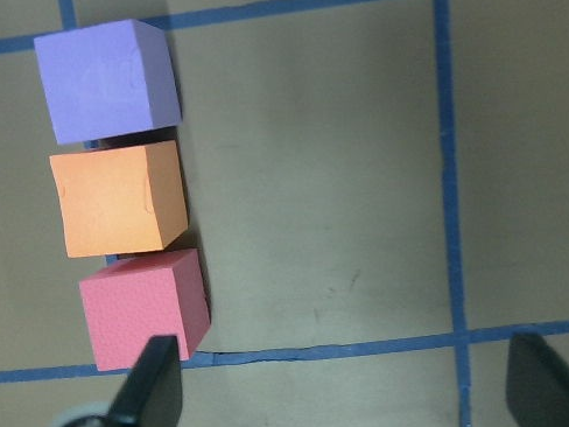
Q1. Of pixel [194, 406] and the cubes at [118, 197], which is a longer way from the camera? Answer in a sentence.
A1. I think pixel [194, 406].

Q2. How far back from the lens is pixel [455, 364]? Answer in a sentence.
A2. Its depth is about 15.1 in.

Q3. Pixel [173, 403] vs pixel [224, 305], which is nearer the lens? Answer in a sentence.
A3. The nearer one is pixel [173, 403].

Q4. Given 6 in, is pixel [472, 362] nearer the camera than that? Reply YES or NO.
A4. NO

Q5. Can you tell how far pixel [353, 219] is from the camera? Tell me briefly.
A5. Approximately 14.6 in.

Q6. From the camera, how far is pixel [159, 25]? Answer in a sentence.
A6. It's roughly 14.1 in from the lens.

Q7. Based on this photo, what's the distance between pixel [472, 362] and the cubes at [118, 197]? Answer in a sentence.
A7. I get 10.4 in.

